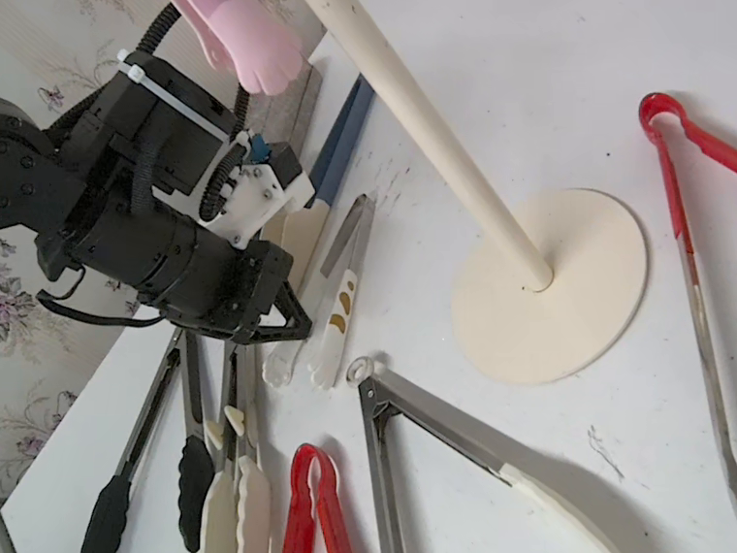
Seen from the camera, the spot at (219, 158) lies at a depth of forty-five centimetres.
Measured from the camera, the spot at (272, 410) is fifty-four centimetres away.
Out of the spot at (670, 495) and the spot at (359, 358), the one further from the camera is the spot at (359, 358).
